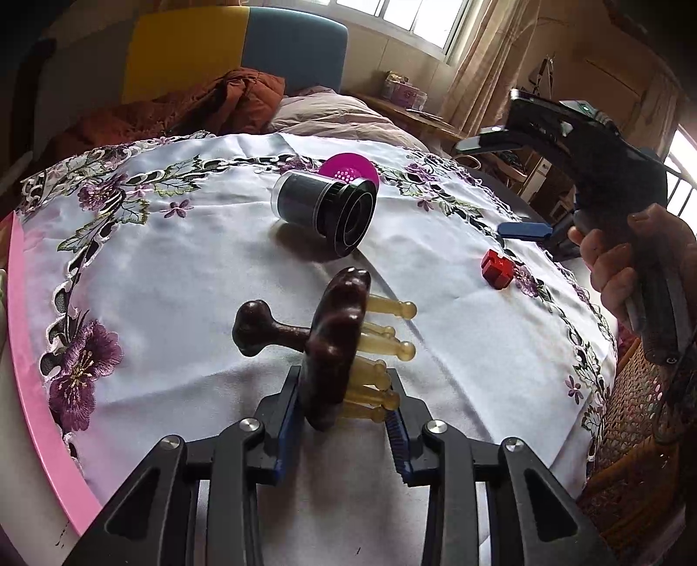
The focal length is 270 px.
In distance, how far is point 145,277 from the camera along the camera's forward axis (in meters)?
0.128

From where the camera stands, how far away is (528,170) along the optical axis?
1.497 m

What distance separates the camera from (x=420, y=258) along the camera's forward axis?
21.7 centimetres

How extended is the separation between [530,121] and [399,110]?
960 millimetres

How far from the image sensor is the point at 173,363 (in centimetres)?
10.5

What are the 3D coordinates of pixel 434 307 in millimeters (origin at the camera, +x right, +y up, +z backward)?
(64, -2, -182)

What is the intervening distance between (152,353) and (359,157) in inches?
8.53

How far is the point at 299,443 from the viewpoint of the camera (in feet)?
0.331

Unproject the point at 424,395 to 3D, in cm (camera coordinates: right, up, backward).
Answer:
(4.3, -4.8, -13.2)

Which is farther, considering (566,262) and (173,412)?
(566,262)

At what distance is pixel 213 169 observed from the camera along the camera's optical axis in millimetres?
227

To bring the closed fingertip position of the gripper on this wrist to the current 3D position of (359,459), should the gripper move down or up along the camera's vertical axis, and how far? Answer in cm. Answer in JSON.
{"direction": "down", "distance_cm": 3.2}

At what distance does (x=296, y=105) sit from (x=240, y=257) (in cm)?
57.3

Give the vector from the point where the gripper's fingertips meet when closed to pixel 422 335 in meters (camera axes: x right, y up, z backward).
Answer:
(0.049, 0.016, -0.029)

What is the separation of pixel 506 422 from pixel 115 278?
0.838 ft

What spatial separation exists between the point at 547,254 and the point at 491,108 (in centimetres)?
144.5

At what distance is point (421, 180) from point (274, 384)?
14.01 inches

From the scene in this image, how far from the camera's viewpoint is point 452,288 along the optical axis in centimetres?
20.4

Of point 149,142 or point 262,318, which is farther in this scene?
point 149,142

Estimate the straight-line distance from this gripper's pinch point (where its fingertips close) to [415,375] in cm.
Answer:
4.1

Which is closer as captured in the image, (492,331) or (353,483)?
(353,483)

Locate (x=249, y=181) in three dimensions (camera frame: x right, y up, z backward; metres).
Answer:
(-0.088, 0.116, -0.224)

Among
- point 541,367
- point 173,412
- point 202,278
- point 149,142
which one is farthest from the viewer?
point 149,142

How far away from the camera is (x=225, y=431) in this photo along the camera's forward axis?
0.070 m

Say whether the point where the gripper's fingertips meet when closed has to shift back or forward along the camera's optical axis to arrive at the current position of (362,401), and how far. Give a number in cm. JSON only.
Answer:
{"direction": "back", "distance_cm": 3.9}

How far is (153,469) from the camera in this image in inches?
1.95

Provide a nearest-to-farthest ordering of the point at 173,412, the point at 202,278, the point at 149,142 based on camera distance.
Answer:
the point at 173,412
the point at 202,278
the point at 149,142
